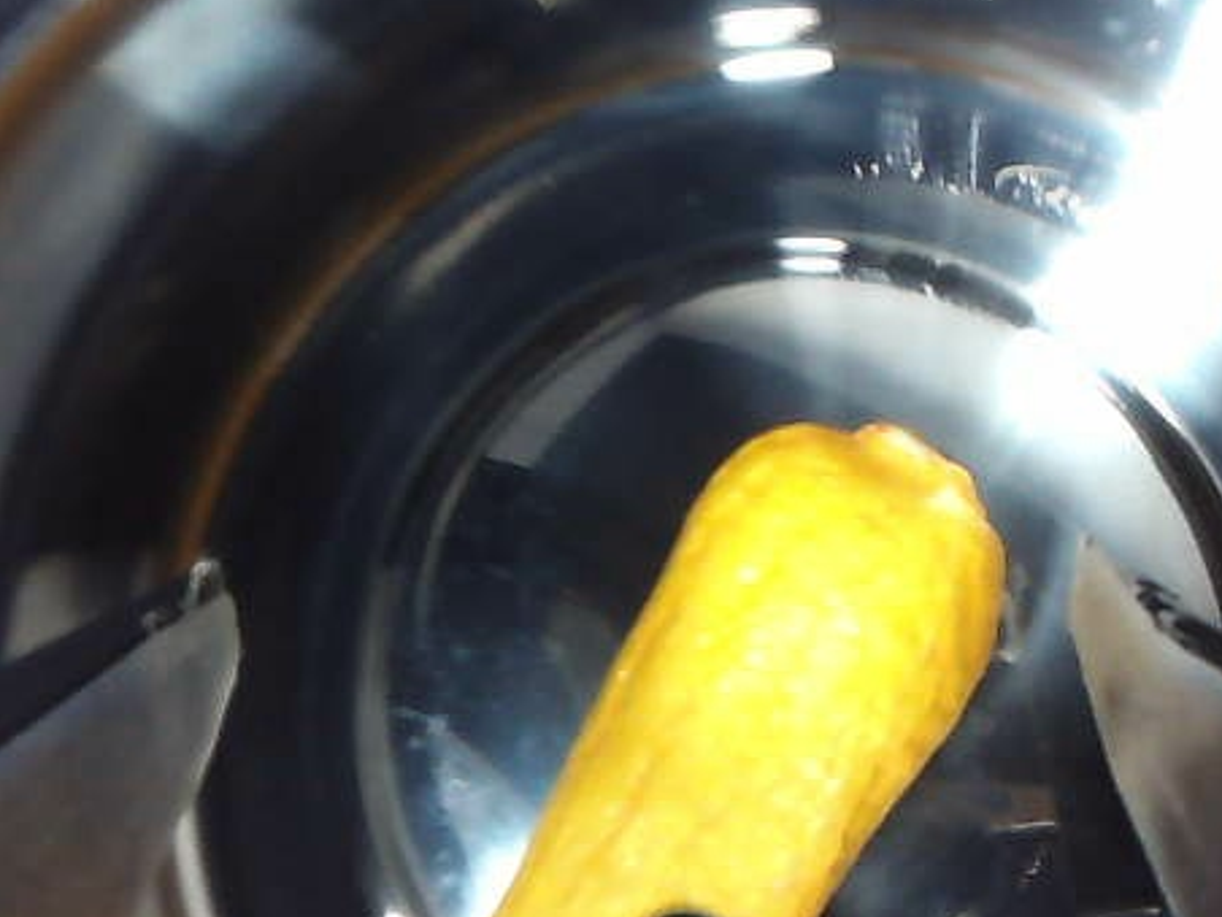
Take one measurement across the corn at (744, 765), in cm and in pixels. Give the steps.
Real size ≈ 3.8 cm
Edge pixels: (603, 690), (872, 834)
Apparent size = √((872 − 603)² + (834 − 690)²) = 305 px
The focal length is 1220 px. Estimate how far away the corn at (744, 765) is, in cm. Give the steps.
Distance from the camera = focal length × real size / apparent size = 1220 × 3.8 / 305 = 15.2 cm
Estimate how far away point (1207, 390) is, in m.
0.184
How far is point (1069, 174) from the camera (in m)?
0.180
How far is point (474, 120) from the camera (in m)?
0.176
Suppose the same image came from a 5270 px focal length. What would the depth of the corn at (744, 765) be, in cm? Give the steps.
Distance from the camera = focal length × real size / apparent size = 5270 × 3.8 / 305 = 65.7 cm
